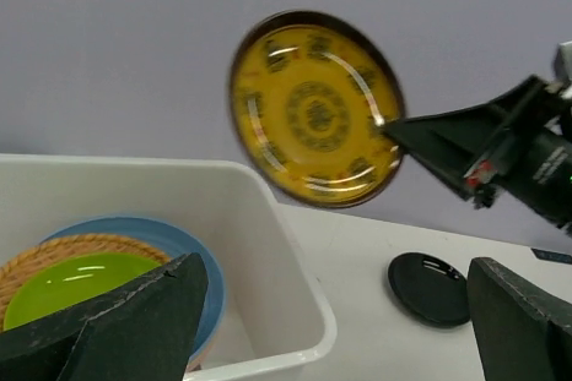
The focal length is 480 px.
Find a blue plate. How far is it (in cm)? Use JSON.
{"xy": [152, 232], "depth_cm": 51.9}
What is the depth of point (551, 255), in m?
0.984
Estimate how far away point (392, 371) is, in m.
0.611
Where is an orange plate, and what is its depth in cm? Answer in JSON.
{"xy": [313, 88], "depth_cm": 36.2}
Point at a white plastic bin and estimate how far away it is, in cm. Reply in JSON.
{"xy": [278, 327], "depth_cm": 48.5}
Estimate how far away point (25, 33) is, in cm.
58.5
